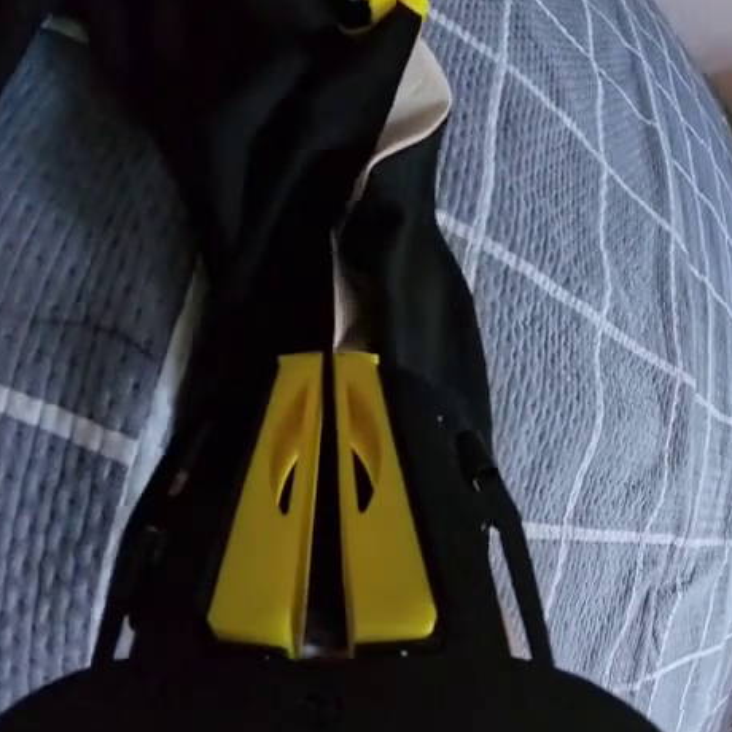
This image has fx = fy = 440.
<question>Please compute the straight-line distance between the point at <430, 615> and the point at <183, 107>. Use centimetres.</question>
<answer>19</answer>
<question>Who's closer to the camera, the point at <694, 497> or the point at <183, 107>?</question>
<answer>point at <183, 107></answer>
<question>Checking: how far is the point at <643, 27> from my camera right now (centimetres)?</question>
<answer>58</answer>
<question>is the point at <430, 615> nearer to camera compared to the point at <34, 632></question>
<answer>Yes.</answer>
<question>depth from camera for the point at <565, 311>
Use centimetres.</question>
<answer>31</answer>
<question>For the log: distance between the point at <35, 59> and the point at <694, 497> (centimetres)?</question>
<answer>67</answer>
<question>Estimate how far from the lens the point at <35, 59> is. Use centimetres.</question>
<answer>14</answer>
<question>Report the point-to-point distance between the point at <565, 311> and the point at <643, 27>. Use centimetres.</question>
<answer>74</answer>
